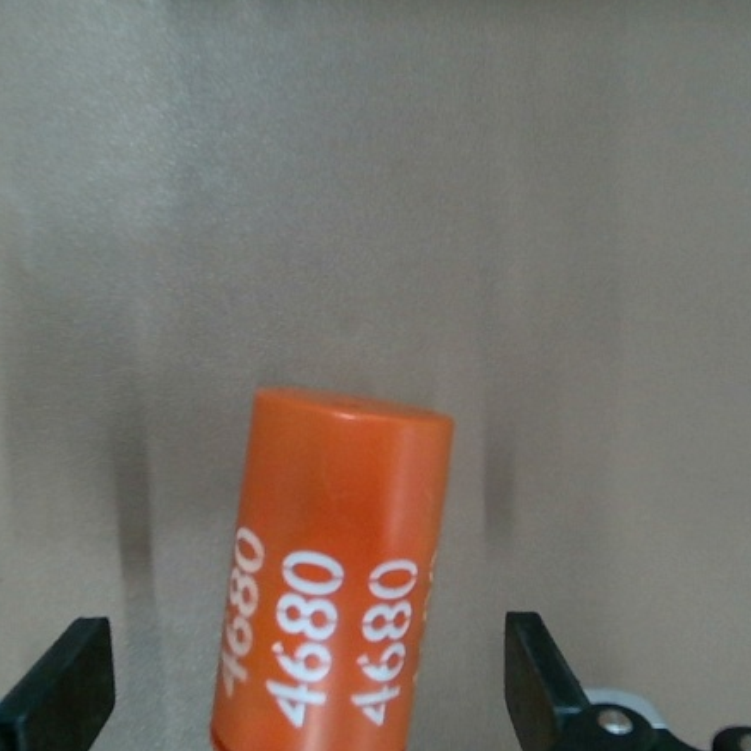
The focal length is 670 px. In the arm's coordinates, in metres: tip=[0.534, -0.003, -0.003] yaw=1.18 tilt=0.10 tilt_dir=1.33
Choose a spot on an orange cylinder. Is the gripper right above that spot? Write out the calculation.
Orange cylinder: at (332, 593)
Where the gripper would land: (312, 630)
Gap right in the image ≈ 0.003 m
Gap up in the image ≈ 0.022 m
Image right, in the arm's axes = (cos(yaw), sin(yaw)) = (cos(1.18), sin(1.18)) = (0.381, 0.925)
Image up, in the arm's axes = (-sin(yaw), cos(yaw)) = (-0.925, 0.381)
Move = gap right × image right + gap up × image up = 0.003 × (0.381, 0.925) + 0.022 × (-0.925, 0.381) = (-0.019, 0.011) m
Target = tip + move = (0.534, -0.003) + (-0.019, 0.011) = (0.515, 0.008) m
Distance to move = √((-0.019)² + 0.011²) = 0.022 m
Lined up (within 0.02 m)? 0.022 ≥ 0.02, so no
